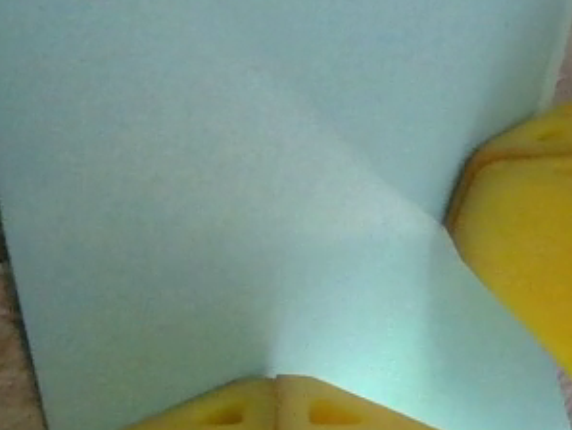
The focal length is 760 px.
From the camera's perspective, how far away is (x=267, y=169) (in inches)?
2.95

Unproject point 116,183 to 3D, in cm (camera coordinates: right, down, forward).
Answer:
(-1.4, -0.3, 6.0)

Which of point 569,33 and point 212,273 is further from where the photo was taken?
point 569,33

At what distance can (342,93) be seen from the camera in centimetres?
7.9

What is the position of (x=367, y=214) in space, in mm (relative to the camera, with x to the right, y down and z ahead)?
(10, 0, 96)

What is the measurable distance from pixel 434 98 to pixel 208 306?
0.04 metres

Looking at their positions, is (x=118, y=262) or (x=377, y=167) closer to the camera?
(x=118, y=262)

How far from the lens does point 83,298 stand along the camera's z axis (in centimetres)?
6.4

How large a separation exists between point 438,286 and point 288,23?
0.228 feet

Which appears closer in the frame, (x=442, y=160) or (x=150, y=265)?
(x=150, y=265)

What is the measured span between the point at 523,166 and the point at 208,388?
0.173ft

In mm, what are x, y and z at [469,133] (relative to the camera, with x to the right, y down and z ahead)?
(26, -12, 109)

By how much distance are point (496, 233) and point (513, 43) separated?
1.07 inches

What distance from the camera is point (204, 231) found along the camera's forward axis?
7.2 centimetres

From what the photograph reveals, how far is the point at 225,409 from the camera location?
8.3 centimetres

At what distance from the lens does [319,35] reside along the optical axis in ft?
0.23

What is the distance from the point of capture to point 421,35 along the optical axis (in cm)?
8.6

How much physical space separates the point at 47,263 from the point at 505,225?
0.226 feet

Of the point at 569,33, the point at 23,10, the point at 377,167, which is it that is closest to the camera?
the point at 23,10

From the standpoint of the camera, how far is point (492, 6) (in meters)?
0.10

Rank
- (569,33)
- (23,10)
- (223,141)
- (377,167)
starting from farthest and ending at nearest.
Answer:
1. (569,33)
2. (377,167)
3. (223,141)
4. (23,10)

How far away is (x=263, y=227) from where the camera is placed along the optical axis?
0.260ft

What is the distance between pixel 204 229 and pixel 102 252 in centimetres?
1.2
